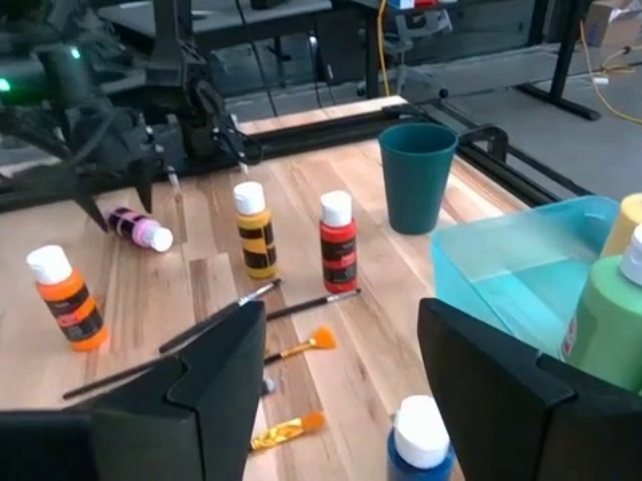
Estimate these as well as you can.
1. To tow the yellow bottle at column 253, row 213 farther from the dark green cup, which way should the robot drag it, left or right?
Left.
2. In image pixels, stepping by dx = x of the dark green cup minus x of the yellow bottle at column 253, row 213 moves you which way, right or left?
Right.
